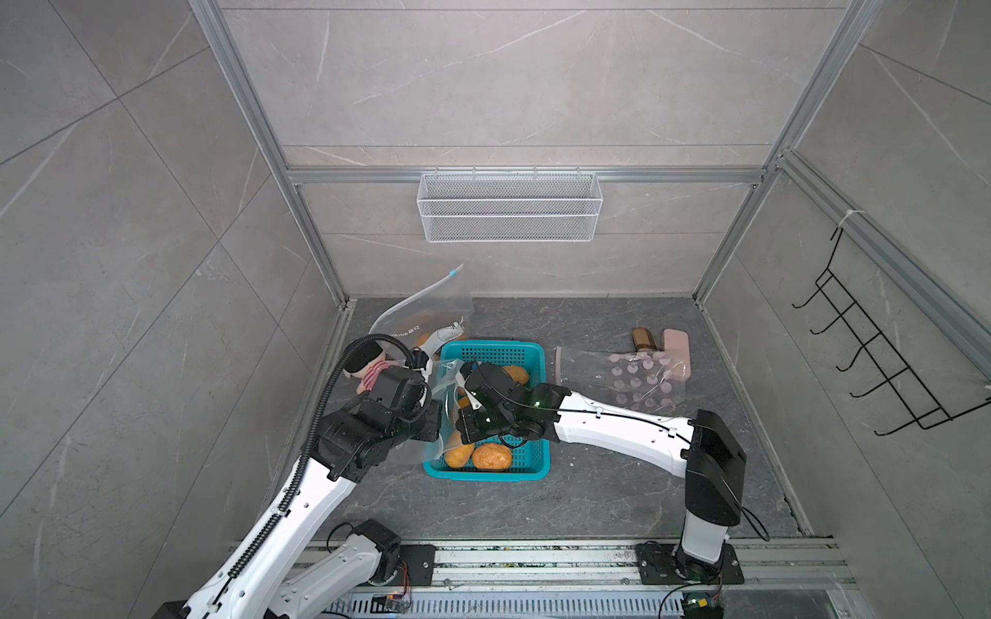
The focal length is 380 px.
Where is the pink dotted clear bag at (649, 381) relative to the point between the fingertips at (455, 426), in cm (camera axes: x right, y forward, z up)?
46.7, 17.2, 7.0
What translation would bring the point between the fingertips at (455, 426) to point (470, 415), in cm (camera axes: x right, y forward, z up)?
4.0, -8.5, 4.3
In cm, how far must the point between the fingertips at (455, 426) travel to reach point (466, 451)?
11.0
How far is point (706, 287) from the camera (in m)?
1.22
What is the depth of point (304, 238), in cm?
105.4
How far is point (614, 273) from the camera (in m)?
1.21
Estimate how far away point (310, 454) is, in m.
0.45
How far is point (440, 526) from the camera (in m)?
0.80
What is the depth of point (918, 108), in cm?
62.2
